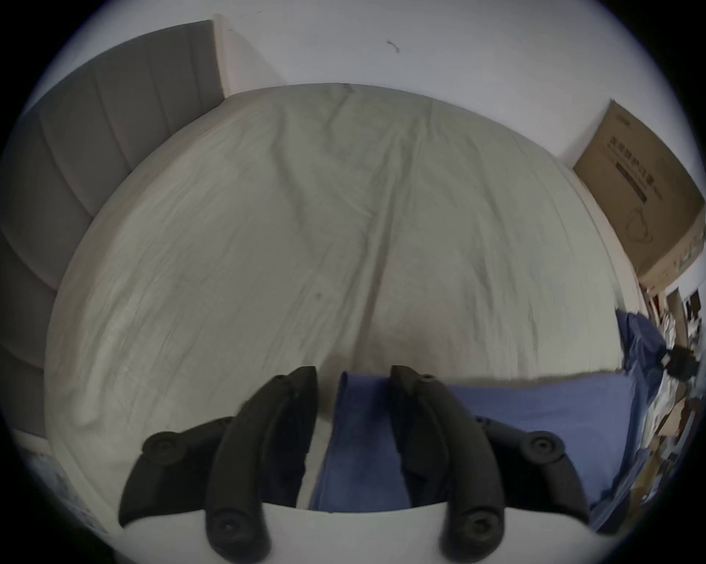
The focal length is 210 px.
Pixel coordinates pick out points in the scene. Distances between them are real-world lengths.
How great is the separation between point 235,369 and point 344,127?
327 millimetres

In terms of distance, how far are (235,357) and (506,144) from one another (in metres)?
0.630

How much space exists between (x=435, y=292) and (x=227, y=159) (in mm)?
287

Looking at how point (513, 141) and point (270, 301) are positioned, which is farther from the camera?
point (513, 141)

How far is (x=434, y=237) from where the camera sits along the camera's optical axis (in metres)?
0.162

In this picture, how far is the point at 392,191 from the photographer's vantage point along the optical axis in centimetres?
18.5

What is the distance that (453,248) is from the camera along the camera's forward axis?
0.519ft

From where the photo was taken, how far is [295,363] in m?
0.111

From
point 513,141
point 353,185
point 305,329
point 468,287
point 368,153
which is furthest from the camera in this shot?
point 513,141

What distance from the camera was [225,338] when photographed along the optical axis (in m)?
0.114

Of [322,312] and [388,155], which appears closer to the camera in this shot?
[322,312]

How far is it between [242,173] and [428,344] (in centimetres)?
24.4

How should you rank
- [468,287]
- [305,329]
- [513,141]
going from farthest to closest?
[513,141], [468,287], [305,329]

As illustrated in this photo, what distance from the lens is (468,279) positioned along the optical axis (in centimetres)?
14.5

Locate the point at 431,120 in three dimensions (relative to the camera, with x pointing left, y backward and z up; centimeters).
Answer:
(-15.9, -32.1, 32.9)

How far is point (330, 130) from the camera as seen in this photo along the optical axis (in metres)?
0.249

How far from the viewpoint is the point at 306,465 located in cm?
8.5

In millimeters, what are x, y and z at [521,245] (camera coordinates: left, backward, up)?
(-177, -171, 39)

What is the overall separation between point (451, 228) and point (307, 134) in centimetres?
23.2

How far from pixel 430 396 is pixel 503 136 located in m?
0.670

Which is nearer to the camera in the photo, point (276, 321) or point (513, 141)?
point (276, 321)

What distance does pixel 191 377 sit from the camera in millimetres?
99

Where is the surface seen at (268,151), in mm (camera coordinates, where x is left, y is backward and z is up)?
(106, -215, 165)
